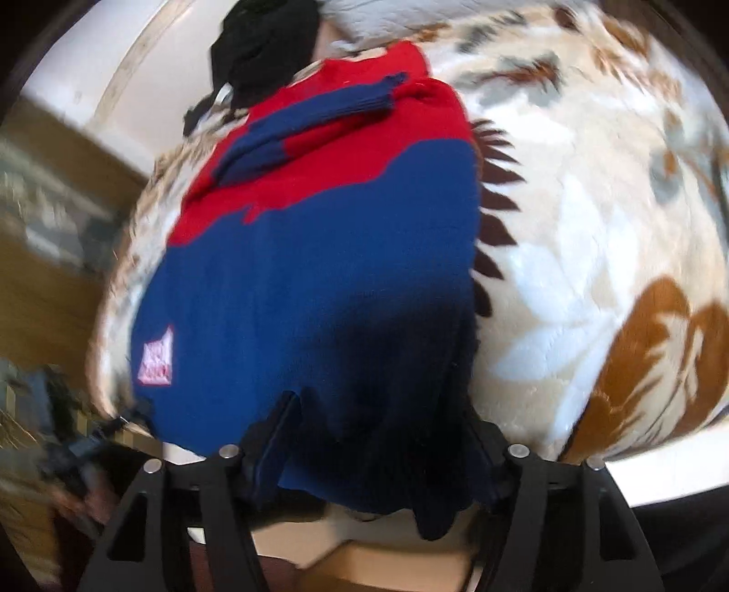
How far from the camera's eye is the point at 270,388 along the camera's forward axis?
13.6 centimetres

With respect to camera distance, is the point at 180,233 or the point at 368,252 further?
the point at 180,233

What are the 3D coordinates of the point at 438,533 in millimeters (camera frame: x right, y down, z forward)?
(30, 94, 95)

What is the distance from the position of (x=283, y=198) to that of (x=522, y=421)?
0.669 feet

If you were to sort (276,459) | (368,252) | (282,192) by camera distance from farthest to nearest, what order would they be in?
(282,192), (368,252), (276,459)

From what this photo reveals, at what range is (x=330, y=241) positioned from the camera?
0.481 ft

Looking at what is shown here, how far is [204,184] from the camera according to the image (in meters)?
0.285

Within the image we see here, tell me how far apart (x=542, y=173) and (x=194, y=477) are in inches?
7.57

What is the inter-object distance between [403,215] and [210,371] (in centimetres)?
15.3

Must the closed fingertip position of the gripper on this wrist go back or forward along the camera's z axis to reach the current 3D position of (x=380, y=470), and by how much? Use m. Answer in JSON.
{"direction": "back", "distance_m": 0.021}

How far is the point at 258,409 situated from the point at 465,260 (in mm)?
127

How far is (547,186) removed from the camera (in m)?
0.107

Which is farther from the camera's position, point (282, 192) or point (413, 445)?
point (282, 192)

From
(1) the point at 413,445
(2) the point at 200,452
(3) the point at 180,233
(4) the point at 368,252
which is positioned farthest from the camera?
(3) the point at 180,233

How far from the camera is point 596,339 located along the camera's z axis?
0.082 metres

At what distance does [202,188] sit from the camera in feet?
0.950

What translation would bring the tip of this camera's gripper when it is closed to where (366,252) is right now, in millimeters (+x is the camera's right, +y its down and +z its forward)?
(-3, -69, 3)

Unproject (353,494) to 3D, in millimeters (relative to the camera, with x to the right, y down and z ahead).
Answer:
(-7, 80, 112)

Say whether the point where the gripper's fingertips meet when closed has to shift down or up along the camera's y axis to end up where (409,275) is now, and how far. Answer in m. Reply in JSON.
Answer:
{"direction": "up", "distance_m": 0.056}

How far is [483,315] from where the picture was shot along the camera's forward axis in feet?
0.352

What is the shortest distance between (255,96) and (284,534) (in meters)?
1.027

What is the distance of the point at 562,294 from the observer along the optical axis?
0.092 meters

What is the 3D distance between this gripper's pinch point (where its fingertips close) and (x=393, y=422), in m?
0.022

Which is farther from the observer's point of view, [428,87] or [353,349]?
[428,87]

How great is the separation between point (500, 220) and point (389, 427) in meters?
0.106

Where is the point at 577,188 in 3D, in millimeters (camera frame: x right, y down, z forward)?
(103, -66, 98)

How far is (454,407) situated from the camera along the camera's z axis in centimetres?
10.2
